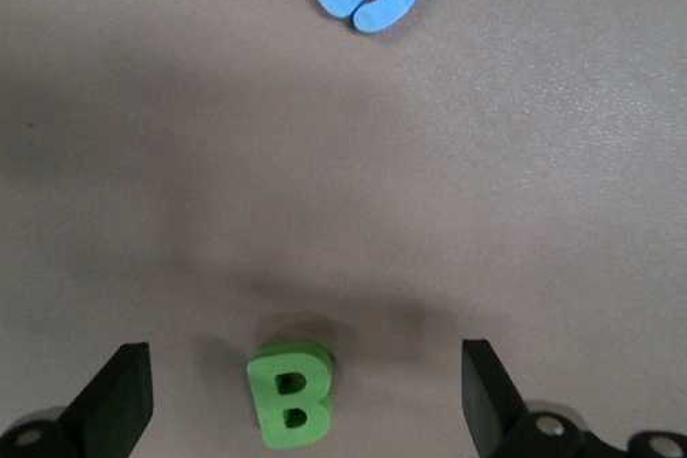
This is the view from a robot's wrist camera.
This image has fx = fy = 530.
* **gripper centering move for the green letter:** Left by 0.5 centimeters and down by 0.8 centimeters.
